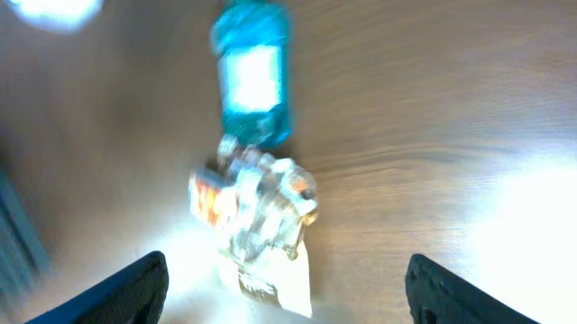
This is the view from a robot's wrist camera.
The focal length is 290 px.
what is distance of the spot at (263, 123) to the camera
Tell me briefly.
From the viewpoint of this photo, the spot at (263, 123) is 31.0 centimeters away.
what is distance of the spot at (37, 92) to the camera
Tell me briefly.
From the viewpoint of this photo, the spot at (37, 92) is 49.5 centimeters away.
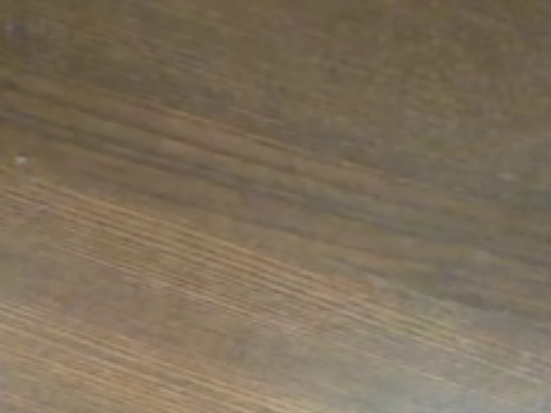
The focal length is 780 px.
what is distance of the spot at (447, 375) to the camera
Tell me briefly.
From the viewpoint of this photo, the spot at (447, 375) is 29.0 centimeters away.
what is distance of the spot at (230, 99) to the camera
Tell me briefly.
From the viewpoint of this photo, the spot at (230, 99) is 27.8 centimeters away.
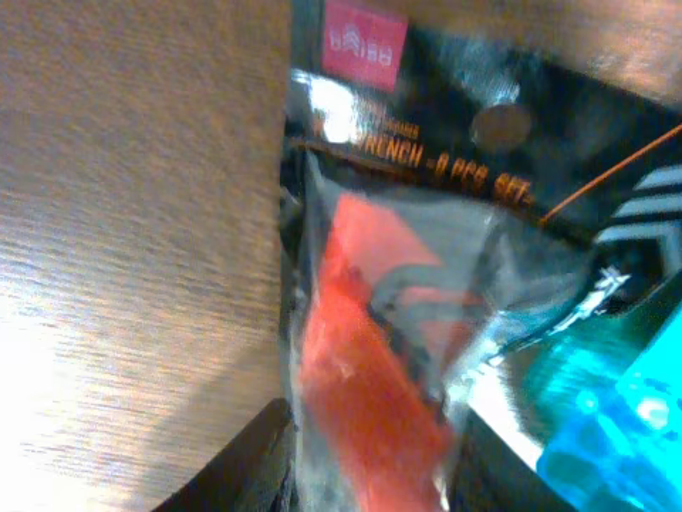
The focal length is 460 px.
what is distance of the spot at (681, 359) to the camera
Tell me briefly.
From the viewpoint of this photo, the spot at (681, 359) is 8.8 centimeters away.
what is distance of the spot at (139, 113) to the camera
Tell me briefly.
From the viewpoint of this photo, the spot at (139, 113) is 9.7 centimeters away.
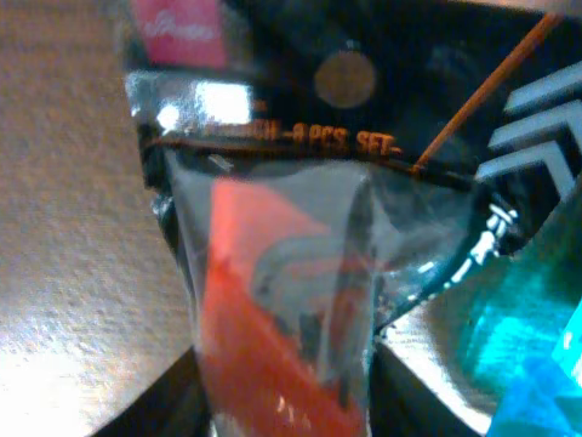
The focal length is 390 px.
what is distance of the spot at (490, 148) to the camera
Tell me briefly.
From the viewpoint of this photo, the spot at (490, 148) is 7.8 centimeters away.
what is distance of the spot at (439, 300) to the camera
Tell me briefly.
From the viewpoint of this photo, the spot at (439, 300) is 9.4 centimeters away.
